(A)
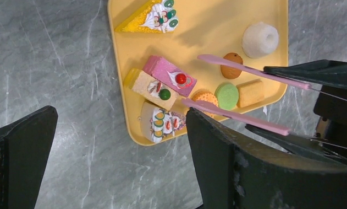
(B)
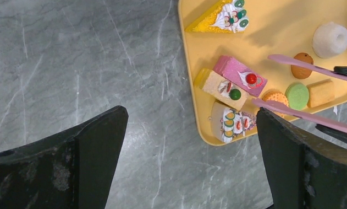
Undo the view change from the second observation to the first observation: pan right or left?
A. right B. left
B
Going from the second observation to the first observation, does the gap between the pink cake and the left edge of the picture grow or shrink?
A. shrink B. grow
A
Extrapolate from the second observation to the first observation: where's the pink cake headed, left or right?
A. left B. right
A
